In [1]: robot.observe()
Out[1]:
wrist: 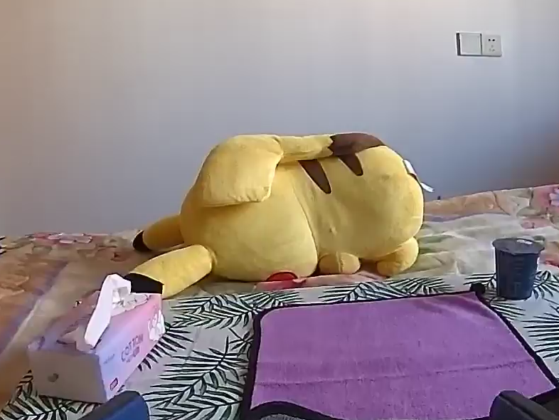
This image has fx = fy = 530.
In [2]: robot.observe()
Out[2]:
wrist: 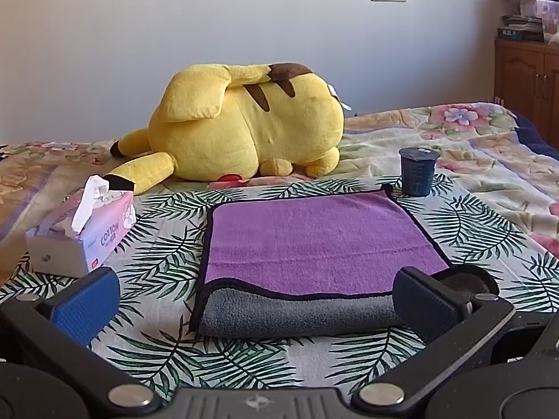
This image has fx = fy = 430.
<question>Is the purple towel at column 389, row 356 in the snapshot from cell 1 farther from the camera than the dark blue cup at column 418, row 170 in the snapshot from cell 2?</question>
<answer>no</answer>
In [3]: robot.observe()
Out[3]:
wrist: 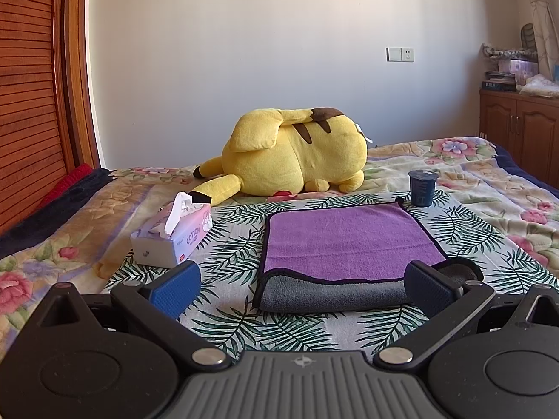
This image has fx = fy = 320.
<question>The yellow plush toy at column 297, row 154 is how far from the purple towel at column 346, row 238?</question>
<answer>33.7 centimeters</answer>
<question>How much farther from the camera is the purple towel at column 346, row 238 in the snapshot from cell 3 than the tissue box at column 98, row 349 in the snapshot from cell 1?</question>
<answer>8.3 centimeters</answer>
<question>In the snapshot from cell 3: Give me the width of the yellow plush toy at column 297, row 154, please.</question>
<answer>21.4 centimeters</answer>
